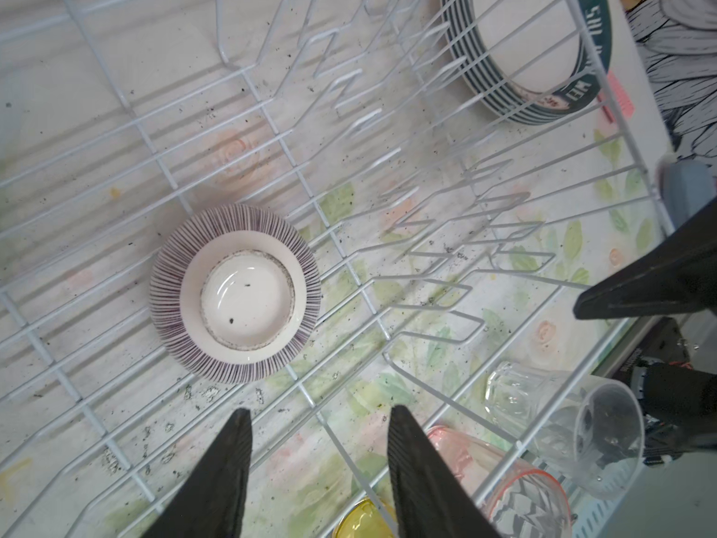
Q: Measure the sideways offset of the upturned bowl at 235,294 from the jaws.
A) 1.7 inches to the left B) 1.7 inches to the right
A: A
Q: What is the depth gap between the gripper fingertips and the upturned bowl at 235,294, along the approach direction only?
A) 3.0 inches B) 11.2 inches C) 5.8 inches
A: A
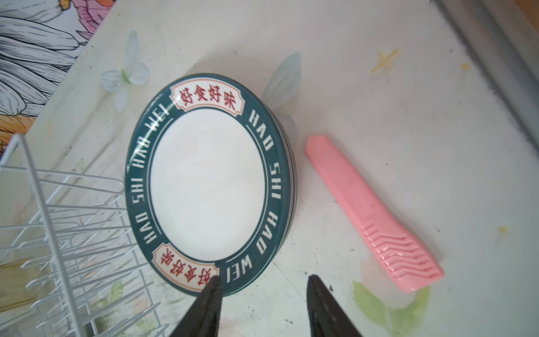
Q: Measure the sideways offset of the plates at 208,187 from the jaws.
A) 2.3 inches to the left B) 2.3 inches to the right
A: A
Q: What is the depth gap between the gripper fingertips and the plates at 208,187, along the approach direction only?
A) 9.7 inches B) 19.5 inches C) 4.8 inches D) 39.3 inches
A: C
